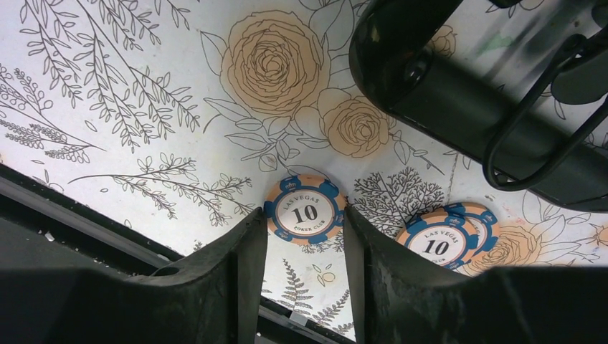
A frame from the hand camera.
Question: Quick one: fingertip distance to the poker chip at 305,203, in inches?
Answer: About 0.3 inches from the poker chip at 305,203.

